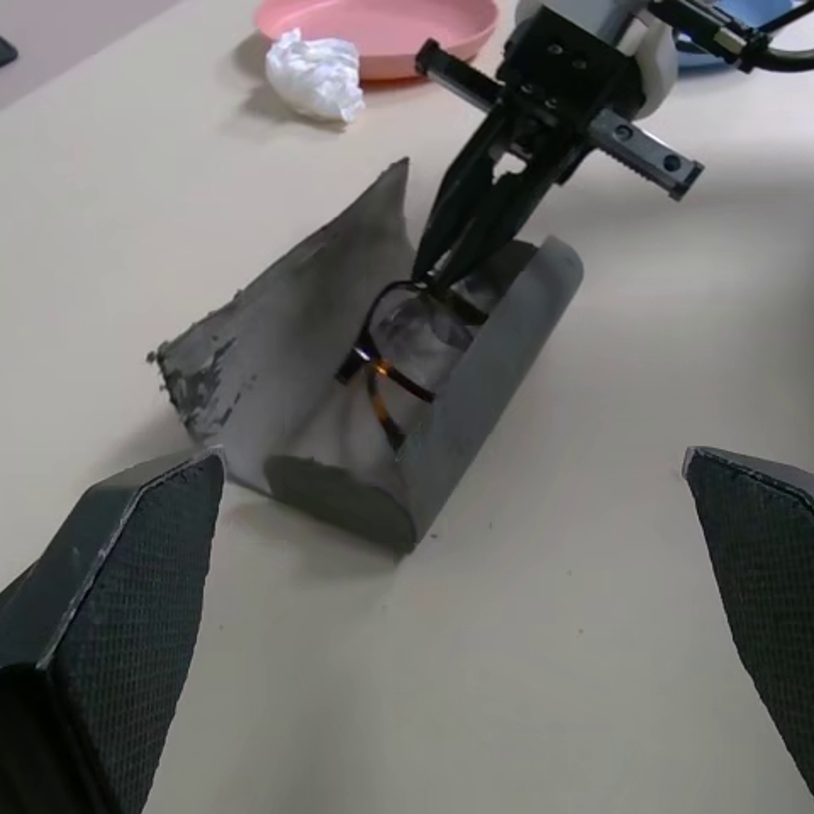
need width of the white tissue
Measure in inches. Answer: 2.4 inches, roughly.
Looking at this photo, what's the depth of the white tissue in inches? Answer: Somewhere near 16.5 inches.
Could you estimate how far the pink plate is from the camera in inches? Answer: Its depth is about 21.6 inches.
